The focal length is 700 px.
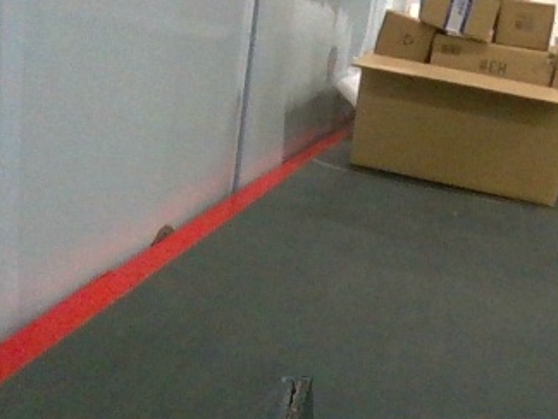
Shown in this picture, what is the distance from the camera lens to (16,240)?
2.290ft

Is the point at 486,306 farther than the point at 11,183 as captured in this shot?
Yes

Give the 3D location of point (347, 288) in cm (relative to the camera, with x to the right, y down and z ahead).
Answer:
(8.8, 10.1, 88.2)

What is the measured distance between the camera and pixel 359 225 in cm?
114.6

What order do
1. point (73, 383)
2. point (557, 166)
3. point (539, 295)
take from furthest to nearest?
point (557, 166) → point (539, 295) → point (73, 383)

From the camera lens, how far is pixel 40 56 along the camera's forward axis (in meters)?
0.683

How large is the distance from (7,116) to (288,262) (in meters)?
0.407

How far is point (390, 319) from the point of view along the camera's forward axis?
31.49 inches

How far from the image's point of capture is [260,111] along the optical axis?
133.8 cm

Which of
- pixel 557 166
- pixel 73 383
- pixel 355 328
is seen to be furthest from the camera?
pixel 557 166

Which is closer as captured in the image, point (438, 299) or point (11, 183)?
point (11, 183)

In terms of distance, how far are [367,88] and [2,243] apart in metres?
0.980

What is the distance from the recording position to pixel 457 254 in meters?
1.062

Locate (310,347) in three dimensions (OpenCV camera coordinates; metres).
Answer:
(0.034, 0.143, 0.720)

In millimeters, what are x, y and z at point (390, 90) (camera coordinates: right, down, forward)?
(241, -257, 1491)

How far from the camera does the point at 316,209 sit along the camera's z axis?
1.208 m

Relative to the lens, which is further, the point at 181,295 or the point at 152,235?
the point at 152,235

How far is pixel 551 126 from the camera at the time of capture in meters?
1.390

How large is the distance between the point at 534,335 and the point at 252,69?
68.7 centimetres

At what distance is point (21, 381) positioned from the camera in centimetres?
61.2

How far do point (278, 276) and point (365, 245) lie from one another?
0.667 ft

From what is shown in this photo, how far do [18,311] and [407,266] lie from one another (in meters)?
0.507

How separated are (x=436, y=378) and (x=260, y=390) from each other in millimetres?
180
